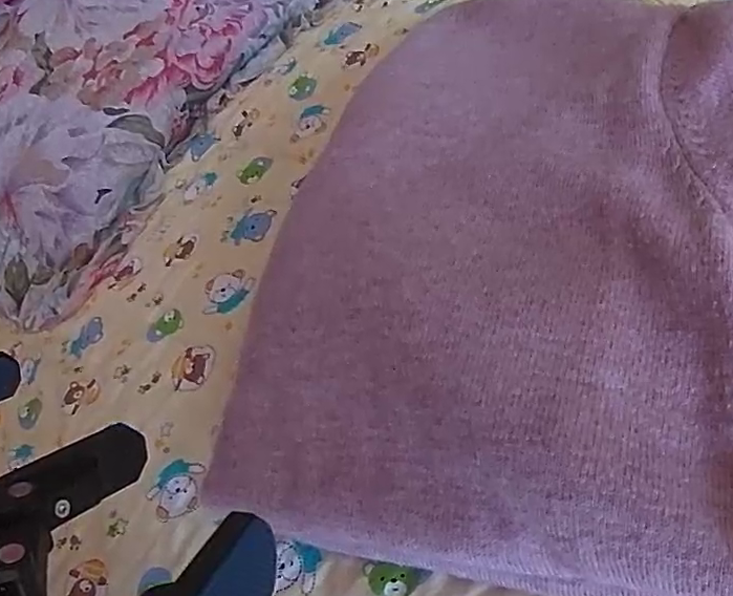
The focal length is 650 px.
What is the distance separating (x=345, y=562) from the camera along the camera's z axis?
0.23m

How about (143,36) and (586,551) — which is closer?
(586,551)

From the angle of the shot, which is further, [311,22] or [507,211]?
[311,22]

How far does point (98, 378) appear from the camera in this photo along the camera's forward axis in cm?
39.6

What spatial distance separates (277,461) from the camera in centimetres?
22.7

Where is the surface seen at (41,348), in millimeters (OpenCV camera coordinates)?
(-251, 33, 446)

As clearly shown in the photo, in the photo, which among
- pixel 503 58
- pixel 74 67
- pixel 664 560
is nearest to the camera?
pixel 664 560

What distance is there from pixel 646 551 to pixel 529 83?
182mm

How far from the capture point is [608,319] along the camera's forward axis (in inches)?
7.14

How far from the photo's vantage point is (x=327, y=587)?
9.01 inches

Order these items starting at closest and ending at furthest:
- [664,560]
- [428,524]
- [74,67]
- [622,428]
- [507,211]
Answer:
[664,560] → [622,428] → [428,524] → [507,211] → [74,67]

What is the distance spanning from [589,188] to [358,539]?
0.464 feet

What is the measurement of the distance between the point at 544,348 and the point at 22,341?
43.5 centimetres

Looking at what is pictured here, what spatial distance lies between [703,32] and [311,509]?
23.3 cm

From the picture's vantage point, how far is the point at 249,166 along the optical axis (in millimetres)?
461

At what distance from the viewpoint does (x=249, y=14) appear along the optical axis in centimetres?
54.9

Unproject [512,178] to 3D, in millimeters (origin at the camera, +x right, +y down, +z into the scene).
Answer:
(50, -42, 222)

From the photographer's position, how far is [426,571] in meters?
0.22

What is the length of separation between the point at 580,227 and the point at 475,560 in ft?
0.36

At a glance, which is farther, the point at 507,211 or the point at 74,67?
the point at 74,67

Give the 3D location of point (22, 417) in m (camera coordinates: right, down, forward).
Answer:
(-0.251, 0.077, 0.409)

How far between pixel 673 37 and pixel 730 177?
0.07m

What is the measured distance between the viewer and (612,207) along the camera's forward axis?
0.653 feet
